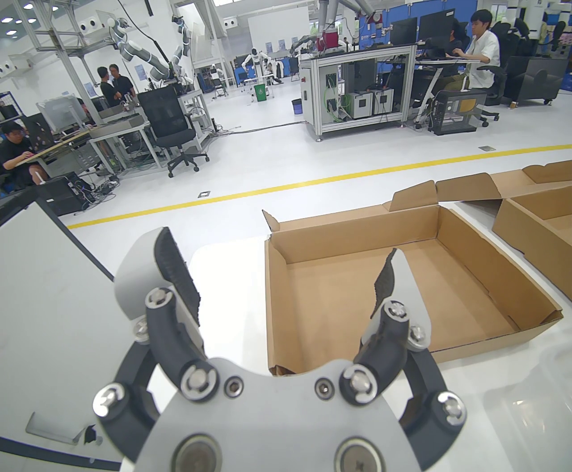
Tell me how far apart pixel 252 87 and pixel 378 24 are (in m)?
3.61

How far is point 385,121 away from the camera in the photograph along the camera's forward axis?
2.82 meters

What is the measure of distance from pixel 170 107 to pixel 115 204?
4.649 ft

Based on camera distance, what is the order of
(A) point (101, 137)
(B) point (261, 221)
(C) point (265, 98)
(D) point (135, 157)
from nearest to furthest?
(B) point (261, 221), (A) point (101, 137), (D) point (135, 157), (C) point (265, 98)

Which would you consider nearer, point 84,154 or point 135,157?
point 84,154

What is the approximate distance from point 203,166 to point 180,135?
0.46 metres

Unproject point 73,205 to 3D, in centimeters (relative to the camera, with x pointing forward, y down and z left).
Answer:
(265.6, -43.5, 267.9)

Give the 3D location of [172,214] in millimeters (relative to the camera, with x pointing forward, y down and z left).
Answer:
(2131, -240, 1065)

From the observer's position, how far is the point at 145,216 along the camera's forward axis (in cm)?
220.4

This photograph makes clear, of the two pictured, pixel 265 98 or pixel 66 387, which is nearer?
pixel 66 387

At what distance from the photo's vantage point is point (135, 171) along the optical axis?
131.30 inches

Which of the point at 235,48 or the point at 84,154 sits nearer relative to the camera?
the point at 84,154

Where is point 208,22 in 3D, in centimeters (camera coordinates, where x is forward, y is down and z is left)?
(487.2, -528.5, 169.6)

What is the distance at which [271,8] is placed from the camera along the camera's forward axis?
4758 millimetres

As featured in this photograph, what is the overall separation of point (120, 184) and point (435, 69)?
176.18 inches

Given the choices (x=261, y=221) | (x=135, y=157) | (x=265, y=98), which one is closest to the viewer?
(x=261, y=221)

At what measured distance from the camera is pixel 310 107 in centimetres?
282.8

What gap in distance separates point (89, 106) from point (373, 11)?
472.0cm

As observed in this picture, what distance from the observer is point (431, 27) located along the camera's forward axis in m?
2.23

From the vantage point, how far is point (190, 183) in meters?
2.61

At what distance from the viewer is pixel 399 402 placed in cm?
22.3

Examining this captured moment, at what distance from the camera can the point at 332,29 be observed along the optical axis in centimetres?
247.3

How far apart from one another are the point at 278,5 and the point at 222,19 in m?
1.48
